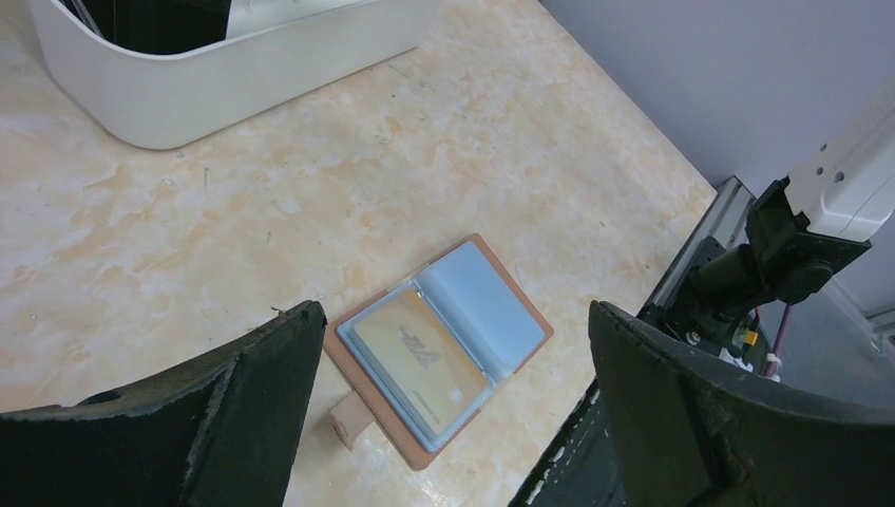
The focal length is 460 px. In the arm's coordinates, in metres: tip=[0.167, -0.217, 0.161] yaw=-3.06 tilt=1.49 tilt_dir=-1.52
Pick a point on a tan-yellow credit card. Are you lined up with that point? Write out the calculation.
Tan-yellow credit card: pixel (412, 364)
Where the gripper would land if lowered vertically: (343, 423)
Error right in the image ~ 0.037 m
Error up in the image ~ 0.040 m
Image right, in the arm's axes = (cos(yaw), sin(yaw)) = (cos(-3.06), sin(-3.06)) = (-0.997, -0.082)
Image up, in the arm's axes = (-sin(yaw), cos(yaw)) = (0.082, -0.997)
Move = error right * image right + error up * image up = 0.037 * (-0.997, -0.082) + 0.040 * (0.082, -0.997) = (-0.034, -0.043) m
New position = tip + move = (0.167, -0.217) + (-0.034, -0.043) = (0.133, -0.260) m
Length of the move = sqrt((-0.034)**2 + (-0.043)**2) = 0.055 m
Lined up (within 0.02 m)? 0.055 >= 0.02, so no
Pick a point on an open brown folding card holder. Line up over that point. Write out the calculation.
Open brown folding card holder: pixel (438, 349)
Where the gripper would land if lowered vertically: (343, 423)
Error right in the image ~ 0.056 m
Error up in the image ~ 0.054 m
Image right, in the arm's axes = (cos(yaw), sin(yaw)) = (cos(-3.06), sin(-3.06)) = (-0.997, -0.082)
Image up, in the arm's axes = (-sin(yaw), cos(yaw)) = (0.082, -0.997)
Move = error right * image right + error up * image up = 0.056 * (-0.997, -0.082) + 0.054 * (0.082, -0.997) = (-0.051, -0.058) m
New position = tip + move = (0.167, -0.217) + (-0.051, -0.058) = (0.116, -0.275) m
Length of the move = sqrt((-0.051)**2 + (-0.058)**2) = 0.077 m
Already lined up (within 0.02 m)? 0.077 >= 0.02, so no
